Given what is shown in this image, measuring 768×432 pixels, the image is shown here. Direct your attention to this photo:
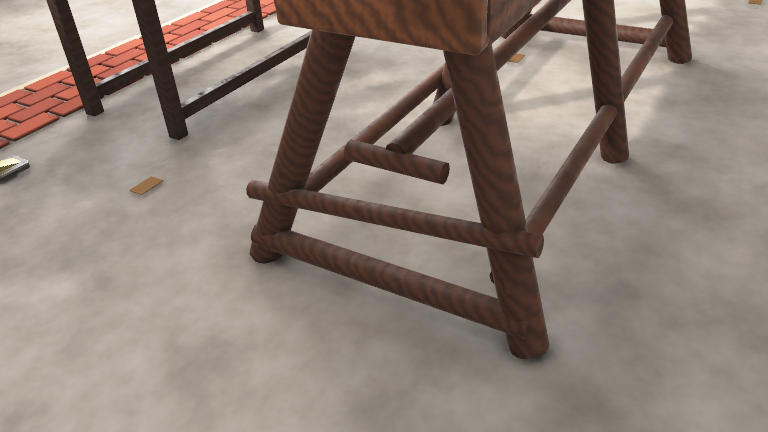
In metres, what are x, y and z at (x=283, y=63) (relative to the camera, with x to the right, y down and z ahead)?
(-0.471, -0.714, 3.043)

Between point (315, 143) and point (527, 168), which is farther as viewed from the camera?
point (527, 168)

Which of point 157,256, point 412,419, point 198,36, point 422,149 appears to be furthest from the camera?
point 198,36

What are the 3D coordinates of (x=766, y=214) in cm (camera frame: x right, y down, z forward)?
(111.8, -0.4, 189.8)

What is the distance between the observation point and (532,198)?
2.028 metres

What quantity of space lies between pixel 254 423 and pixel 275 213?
55.3cm

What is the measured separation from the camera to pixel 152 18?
7.256ft

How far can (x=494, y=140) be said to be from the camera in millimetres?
1300

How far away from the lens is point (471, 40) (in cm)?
110.2

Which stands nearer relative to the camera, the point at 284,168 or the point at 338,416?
the point at 338,416

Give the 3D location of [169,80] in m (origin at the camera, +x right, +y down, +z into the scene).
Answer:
(-0.774, -0.489, 2.345)

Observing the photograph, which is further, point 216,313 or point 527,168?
point 527,168

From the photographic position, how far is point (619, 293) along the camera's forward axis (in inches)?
65.33

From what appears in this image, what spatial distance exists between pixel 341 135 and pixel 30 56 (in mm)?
1918

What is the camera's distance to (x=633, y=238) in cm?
183.9

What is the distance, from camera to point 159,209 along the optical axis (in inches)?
82.19

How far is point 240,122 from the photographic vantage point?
8.415 feet

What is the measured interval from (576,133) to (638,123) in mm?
245

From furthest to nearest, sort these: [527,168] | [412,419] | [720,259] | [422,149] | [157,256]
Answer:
[422,149]
[527,168]
[157,256]
[720,259]
[412,419]

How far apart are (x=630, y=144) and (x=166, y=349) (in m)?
1.653

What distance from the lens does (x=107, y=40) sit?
11.265ft

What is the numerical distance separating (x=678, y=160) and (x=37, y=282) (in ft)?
6.616

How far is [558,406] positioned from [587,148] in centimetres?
79.6
